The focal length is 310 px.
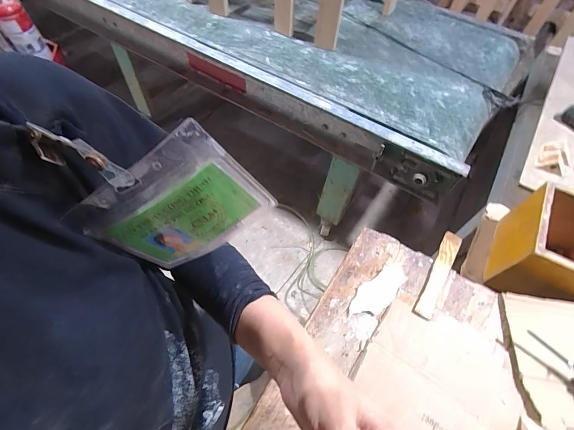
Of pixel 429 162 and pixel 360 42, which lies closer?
pixel 429 162

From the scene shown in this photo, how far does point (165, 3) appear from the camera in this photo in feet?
4.66

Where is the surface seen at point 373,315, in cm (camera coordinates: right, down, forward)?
(16.4, 19.4, 58.8)

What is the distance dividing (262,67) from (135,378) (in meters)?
1.19

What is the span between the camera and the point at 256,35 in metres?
1.29

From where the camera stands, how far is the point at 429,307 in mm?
598

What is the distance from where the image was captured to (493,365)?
54.3cm

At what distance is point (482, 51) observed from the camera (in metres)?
1.20

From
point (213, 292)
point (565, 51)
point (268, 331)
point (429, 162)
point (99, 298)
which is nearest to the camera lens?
point (99, 298)

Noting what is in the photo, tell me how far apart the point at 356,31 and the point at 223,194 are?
4.609 ft

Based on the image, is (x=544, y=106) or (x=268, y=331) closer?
(x=268, y=331)

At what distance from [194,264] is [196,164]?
21.6 centimetres

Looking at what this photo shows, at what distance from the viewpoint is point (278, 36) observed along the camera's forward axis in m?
1.26

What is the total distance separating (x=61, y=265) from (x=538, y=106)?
4.464 ft

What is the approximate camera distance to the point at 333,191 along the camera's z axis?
1318 mm

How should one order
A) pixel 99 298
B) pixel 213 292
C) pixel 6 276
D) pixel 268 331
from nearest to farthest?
1. pixel 6 276
2. pixel 99 298
3. pixel 268 331
4. pixel 213 292

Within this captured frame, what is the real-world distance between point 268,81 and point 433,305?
0.92m

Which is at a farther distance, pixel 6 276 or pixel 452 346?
pixel 452 346

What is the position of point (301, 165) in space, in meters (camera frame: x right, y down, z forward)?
(0.074, -0.269, 1.688)

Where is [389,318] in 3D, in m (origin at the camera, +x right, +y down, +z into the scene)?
(0.193, 0.198, 0.584)

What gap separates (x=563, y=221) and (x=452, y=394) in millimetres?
493

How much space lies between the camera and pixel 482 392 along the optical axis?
1.704 feet

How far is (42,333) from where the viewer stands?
0.15m
